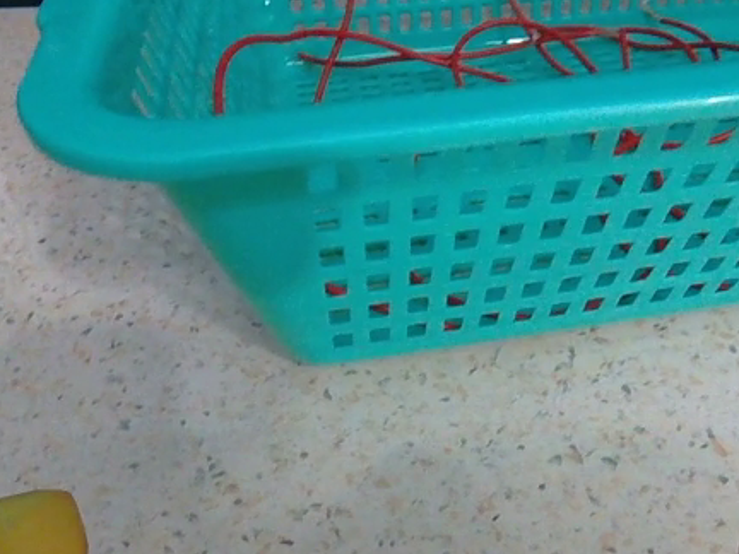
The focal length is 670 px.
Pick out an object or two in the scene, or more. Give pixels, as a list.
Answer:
- red cables [486,43]

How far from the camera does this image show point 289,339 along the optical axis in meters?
0.19

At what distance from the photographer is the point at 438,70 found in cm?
33.1

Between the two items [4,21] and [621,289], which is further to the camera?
[4,21]

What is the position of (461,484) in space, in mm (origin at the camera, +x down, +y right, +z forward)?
(56, 25, 177)

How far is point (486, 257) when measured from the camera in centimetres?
16.2

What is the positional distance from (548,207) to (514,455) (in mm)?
73

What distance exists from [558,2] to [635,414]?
0.24m

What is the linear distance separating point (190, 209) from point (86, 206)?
0.16m

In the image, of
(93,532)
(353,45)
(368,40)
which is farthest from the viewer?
(353,45)

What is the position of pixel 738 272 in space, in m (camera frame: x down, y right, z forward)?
(-0.001, 0.108, 0.190)

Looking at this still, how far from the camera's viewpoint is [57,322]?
22.9 centimetres

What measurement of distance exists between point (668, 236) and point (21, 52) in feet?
1.19

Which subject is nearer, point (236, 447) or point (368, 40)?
point (236, 447)

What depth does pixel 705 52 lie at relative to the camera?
0.33 m

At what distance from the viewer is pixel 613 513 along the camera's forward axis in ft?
0.55

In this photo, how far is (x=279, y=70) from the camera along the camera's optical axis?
327 mm

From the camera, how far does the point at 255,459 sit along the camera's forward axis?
0.613 ft
